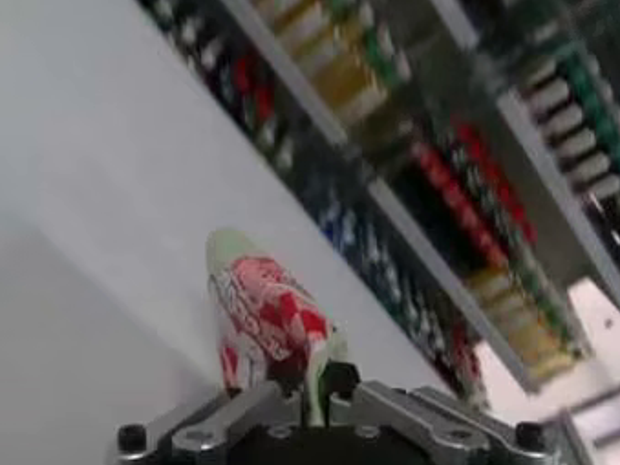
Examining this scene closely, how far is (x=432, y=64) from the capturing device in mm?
1331

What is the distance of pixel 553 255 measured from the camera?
1922 mm

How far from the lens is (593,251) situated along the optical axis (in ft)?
5.136

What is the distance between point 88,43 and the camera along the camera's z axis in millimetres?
395

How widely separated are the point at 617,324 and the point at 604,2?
0.975 m

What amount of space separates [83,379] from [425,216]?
4.403ft

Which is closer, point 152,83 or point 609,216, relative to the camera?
point 152,83

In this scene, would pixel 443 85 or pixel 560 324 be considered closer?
pixel 443 85

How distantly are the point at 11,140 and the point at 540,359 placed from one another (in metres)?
1.676

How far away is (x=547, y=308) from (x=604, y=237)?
23.5cm

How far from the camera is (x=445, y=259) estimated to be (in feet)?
5.097

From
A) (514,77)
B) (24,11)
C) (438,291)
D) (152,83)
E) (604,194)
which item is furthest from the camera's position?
(438,291)

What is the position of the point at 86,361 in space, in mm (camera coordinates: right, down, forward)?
(-96, 55, 254)

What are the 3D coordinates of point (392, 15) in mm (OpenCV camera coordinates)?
(205, -547, 1516)

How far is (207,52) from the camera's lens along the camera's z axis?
1311 mm

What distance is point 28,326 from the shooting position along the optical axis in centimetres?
23.6

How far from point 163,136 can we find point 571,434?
1.437 metres

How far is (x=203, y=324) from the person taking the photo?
13.56 inches

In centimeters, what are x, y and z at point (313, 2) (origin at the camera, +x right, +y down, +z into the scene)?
(0.6, -48.0, 124.9)

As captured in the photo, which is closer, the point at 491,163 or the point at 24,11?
the point at 24,11

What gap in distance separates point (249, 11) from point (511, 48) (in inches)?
21.16

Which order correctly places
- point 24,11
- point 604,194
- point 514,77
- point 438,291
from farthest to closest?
point 438,291
point 604,194
point 514,77
point 24,11

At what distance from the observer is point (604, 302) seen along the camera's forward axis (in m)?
1.857
